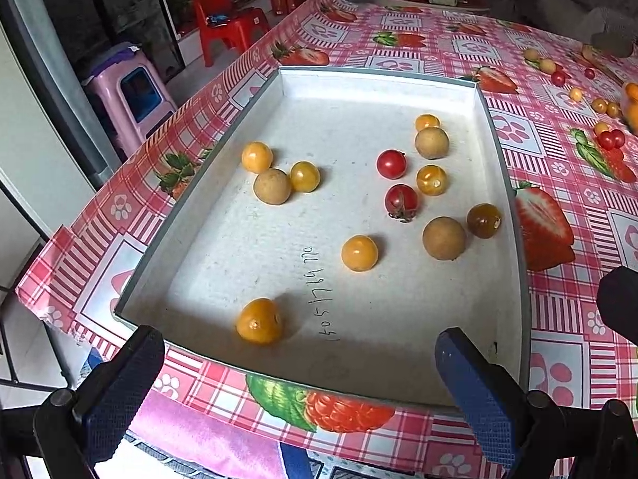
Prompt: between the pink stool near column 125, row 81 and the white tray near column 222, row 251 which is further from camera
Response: It would be the pink stool.

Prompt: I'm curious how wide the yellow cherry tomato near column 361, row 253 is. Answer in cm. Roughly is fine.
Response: I'd estimate 2 centimetres.

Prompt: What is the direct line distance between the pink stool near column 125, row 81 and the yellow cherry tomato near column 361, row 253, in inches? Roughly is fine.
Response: I'd say 54 inches.

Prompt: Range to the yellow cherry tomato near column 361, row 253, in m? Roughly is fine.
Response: It's 0.18 metres away.

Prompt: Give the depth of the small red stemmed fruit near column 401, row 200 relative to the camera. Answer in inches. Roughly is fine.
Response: The small red stemmed fruit near column 401, row 200 sits about 8 inches away.

